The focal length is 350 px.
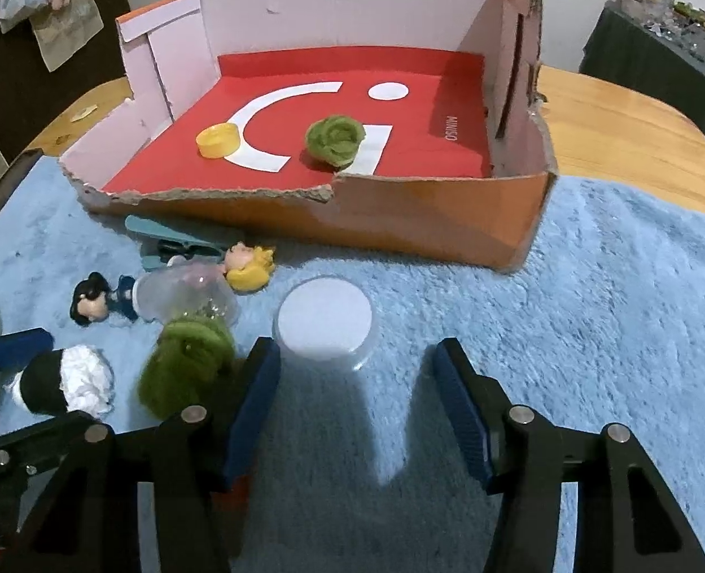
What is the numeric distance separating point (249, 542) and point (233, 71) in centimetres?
36.9

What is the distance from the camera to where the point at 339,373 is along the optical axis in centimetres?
12.7

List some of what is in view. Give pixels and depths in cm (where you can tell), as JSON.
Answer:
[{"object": "green wool ball", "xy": [189, 366], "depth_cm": 10.6}, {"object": "white lid", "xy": [324, 321], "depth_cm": 12.8}, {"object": "clear bottle", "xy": [189, 292]}, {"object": "cardboard box", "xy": [415, 213], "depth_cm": 11.7}, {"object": "yellow cap", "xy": [217, 140], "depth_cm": 20.2}]

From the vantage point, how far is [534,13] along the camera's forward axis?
103mm

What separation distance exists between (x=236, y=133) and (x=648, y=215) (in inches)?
10.84

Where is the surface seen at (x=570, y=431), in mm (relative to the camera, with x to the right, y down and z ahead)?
(54, 37, 69)

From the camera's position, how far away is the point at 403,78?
255mm

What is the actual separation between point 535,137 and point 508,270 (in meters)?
0.060

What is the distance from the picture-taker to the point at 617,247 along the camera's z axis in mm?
146

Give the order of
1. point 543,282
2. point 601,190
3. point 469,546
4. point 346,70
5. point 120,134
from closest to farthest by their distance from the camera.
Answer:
point 469,546
point 543,282
point 601,190
point 120,134
point 346,70

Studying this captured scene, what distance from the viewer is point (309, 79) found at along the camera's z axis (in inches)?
10.68

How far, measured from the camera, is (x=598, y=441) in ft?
0.212

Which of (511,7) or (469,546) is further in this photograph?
(511,7)

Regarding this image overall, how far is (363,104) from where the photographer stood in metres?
0.238

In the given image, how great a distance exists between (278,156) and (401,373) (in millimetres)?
150

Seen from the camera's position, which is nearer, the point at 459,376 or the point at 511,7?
the point at 459,376

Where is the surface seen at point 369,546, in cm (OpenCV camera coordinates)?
(0.5, 8.5, 9.0)

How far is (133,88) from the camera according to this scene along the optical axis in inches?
7.95
